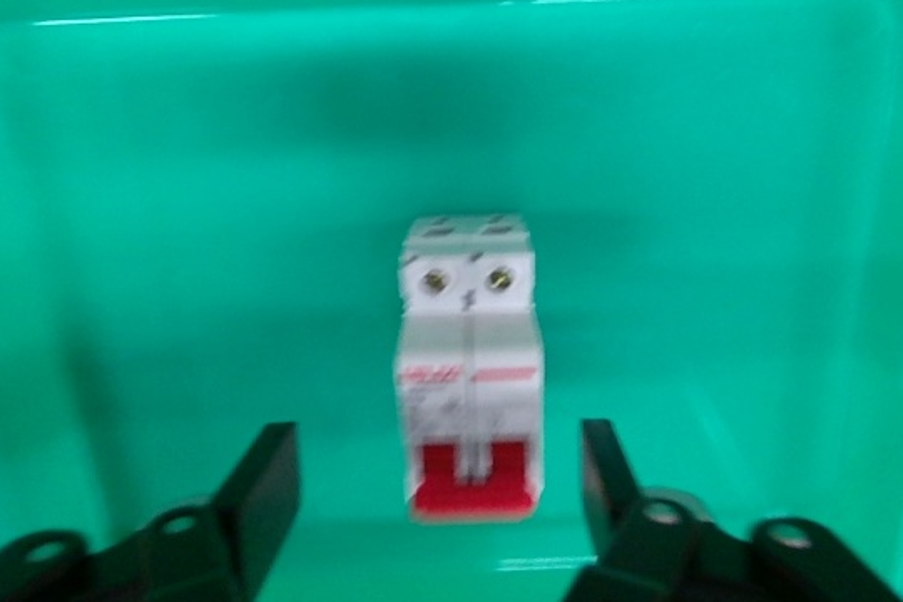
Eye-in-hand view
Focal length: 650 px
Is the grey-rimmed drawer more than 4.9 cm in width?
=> I can't answer that: there isn't a grey-rimmed drawer in the photo.
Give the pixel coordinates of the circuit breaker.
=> (472, 368)
